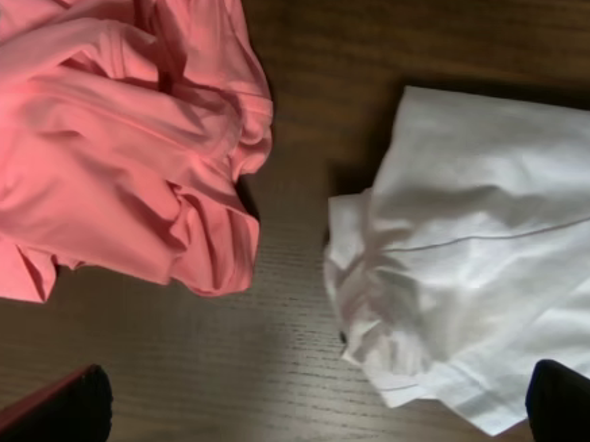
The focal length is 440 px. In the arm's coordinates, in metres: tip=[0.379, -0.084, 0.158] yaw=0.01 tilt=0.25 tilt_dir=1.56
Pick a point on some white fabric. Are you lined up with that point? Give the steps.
White fabric: pixel (532, 246)
Spot straight below the gripper: (306, 228)
Error right in the picture ≈ 0.119 m
Error up in the picture ≈ -0.002 m
Picture right, in the arm's axes = (cos(yaw), sin(yaw)) = (cos(0.01), sin(0.01)) = (1.000, 0.010)
Picture up, in the arm's axes = (-sin(yaw), cos(yaw)) = (-0.010, 1.000)
Move = error right × picture right + error up × picture up = 0.119 × (1.000, 0.010) + (-0.002) × (-0.010, 1.000) = (0.119, -0.001) m
Target = tip + move = (0.379, -0.084) + (0.119, -0.001) = (0.498, -0.085) m
Length of the move = √(0.119² + (-0.001)²) = 0.119 m
Lined up (within 0.02 m)? 0.119 ≥ 0.02, so no
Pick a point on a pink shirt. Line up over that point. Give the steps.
Pink shirt: pixel (65, 154)
Spot straight below the gripper: (306, 228)
Error right in the picture ≈ -0.115 m
Error up in the picture ≈ 0.044 m
Picture right, in the arm's axes = (cos(yaw), sin(yaw)) = (cos(0.01), sin(0.01)) = (1.000, 0.010)
Picture up, in the arm's axes = (-sin(yaw), cos(yaw)) = (-0.010, 1.000)
Move = error right × picture right + error up × picture up = -0.115 × (1.000, 0.010) + 0.044 × (-0.010, 1.000) = (-0.115, 0.043) m
Target = tip + move = (0.379, -0.084) + (-0.115, 0.043) = (0.264, -0.041) m
Length of the move = √((-0.115)² + 0.043²) = 0.123 m
Lined up before the move (within 0.02 m)? 0.123 ≥ 0.02, so no
